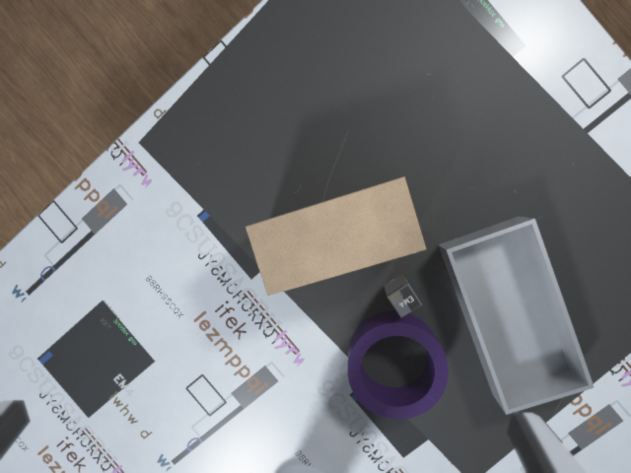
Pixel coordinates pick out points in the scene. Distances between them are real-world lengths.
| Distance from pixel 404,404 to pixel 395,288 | 12.5 cm |
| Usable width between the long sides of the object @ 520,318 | 8.2 cm |
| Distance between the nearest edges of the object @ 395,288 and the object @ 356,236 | 3.6 cm |
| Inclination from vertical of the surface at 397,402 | 2° |
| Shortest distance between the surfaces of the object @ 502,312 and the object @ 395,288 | 4.2 cm |
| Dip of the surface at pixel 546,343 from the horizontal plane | 0° |
